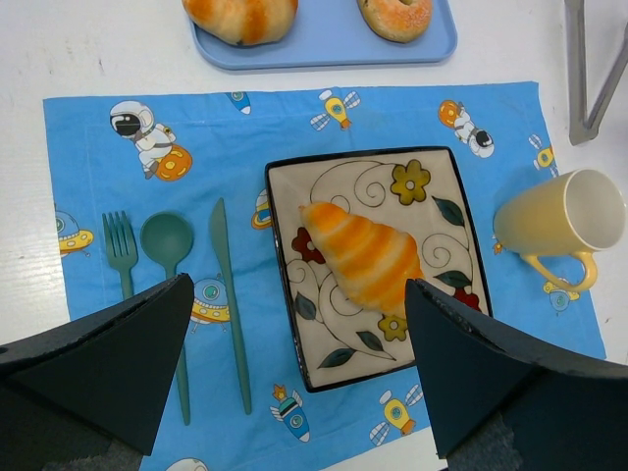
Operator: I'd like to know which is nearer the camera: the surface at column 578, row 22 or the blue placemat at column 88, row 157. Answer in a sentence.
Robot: Between the surface at column 578, row 22 and the blue placemat at column 88, row 157, the lens is nearest to the blue placemat at column 88, row 157.
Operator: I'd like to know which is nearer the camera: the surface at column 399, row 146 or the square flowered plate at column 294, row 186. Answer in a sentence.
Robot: Between the surface at column 399, row 146 and the square flowered plate at column 294, row 186, the lens is nearest to the square flowered plate at column 294, row 186.
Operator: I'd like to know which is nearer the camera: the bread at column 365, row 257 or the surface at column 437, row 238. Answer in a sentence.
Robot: Between the bread at column 365, row 257 and the surface at column 437, row 238, the lens is nearest to the bread at column 365, row 257.
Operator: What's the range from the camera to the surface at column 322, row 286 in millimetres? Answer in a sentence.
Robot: The distance between the lens and the surface at column 322, row 286 is 355 mm.
